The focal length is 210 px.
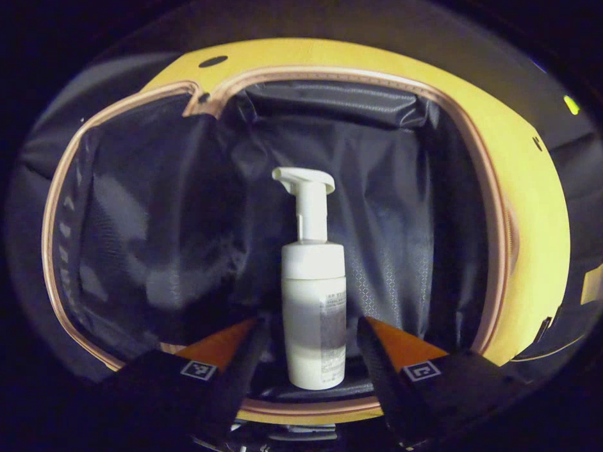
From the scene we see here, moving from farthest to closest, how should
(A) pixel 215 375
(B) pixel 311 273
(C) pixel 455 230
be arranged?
(C) pixel 455 230
(B) pixel 311 273
(A) pixel 215 375

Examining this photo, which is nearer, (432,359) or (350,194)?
(432,359)

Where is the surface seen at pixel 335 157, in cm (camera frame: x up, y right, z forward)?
(7.4, 3.1, 18.4)

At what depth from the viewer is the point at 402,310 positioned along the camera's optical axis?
0.548ft

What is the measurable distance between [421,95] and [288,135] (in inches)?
5.84

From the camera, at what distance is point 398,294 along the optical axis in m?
0.169

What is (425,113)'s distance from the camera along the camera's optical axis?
0.154 m

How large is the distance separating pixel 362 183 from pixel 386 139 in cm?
6.3

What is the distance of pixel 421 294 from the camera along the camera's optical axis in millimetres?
168

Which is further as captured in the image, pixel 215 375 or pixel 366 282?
pixel 366 282

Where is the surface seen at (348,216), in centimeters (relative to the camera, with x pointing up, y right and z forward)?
(0.9, 4.0, 17.7)

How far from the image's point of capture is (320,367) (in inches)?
4.12

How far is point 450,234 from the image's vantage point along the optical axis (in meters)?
0.159

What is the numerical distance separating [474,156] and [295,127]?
0.178 metres

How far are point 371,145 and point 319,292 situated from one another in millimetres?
161

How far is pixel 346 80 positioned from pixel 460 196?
16.7cm

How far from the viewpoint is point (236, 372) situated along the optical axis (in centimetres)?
7.1

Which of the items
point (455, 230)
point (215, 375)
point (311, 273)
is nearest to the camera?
point (215, 375)

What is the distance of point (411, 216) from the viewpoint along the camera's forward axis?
17.8 cm

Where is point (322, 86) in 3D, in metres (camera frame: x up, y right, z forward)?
(0.153, 0.017, 0.155)

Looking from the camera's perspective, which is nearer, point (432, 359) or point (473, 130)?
point (432, 359)

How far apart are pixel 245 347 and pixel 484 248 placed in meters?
0.199

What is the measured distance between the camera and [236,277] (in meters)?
0.168
